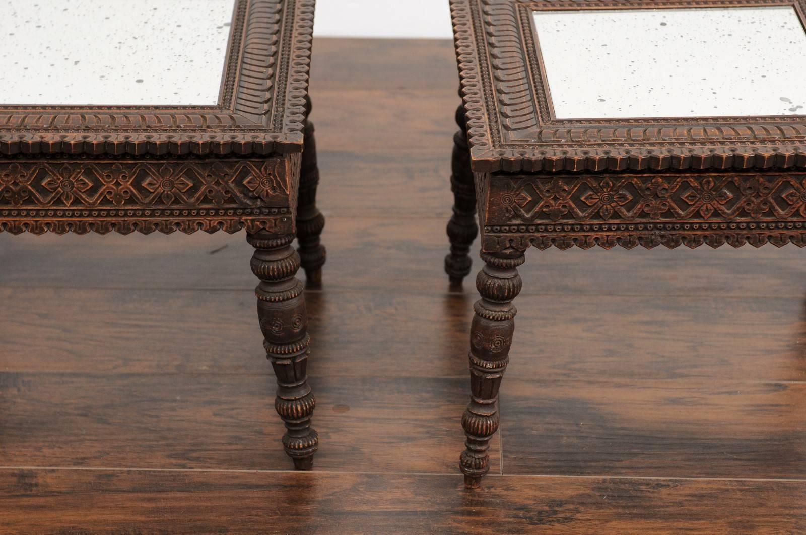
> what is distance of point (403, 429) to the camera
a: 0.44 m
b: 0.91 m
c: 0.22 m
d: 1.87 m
d: 1.87 m
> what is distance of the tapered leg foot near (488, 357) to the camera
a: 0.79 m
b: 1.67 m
b: 1.67 m
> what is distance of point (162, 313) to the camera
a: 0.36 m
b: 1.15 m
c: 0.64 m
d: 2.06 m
d: 2.06 m
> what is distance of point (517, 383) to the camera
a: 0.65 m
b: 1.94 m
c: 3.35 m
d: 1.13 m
b: 1.94 m
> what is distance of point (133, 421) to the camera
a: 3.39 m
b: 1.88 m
b: 1.88 m
